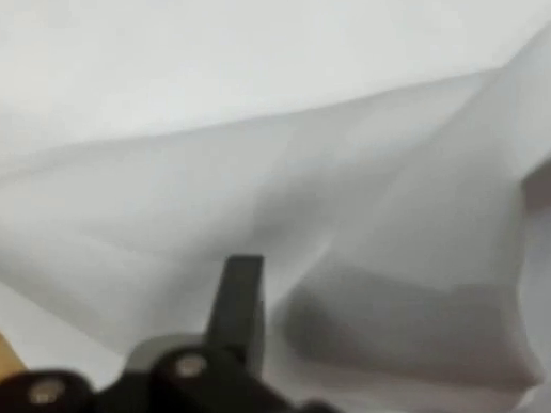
How far back from the lens is the spot at (177, 125)?
[A] 26.5 cm
[B] 56.4 cm
[C] 12.4 cm
=> [A] 26.5 cm
am i right that the spot at (483, 14) is further from camera than the spot at (396, 206)
[A] No
[B] Yes
=> [B] Yes
farther from camera: the spot at (136, 123) than the spot at (194, 134)?
[A] Yes
[B] No
=> [A] Yes
distance the spot at (396, 206) and the spot at (177, 125)
[A] 14.2 cm
[B] 8.3 cm
=> [A] 14.2 cm
Give me the depth of the spot at (482, 260).
[A] 22.9 cm
[B] 12.8 cm
[C] 7.2 cm
=> [B] 12.8 cm
depth from camera for the spot at (280, 356)
[A] 18.3 cm
[B] 29.8 cm
=> [A] 18.3 cm
The spot at (482, 260) is how far from the spot at (136, 123)?
[A] 48.4 cm
[B] 33.9 cm
[C] 23.7 cm
[D] 16.6 cm
=> [D] 16.6 cm
